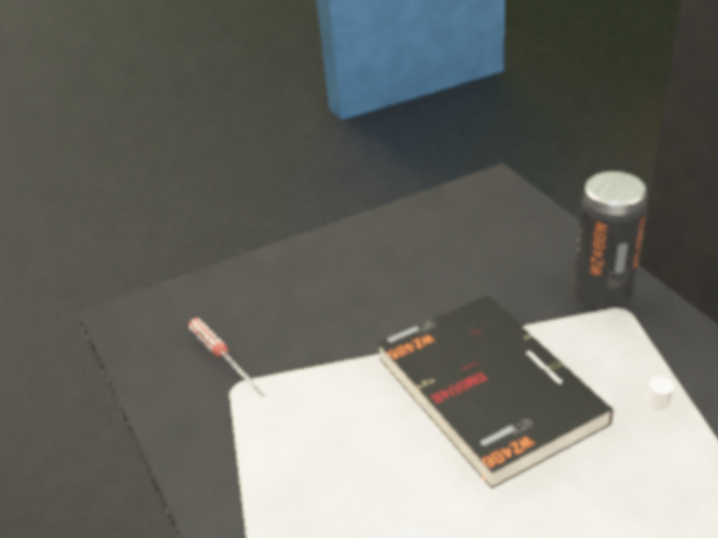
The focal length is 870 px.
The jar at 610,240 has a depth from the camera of 83 cm.
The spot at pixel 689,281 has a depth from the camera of 132 cm.
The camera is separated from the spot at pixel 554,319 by 89 cm.
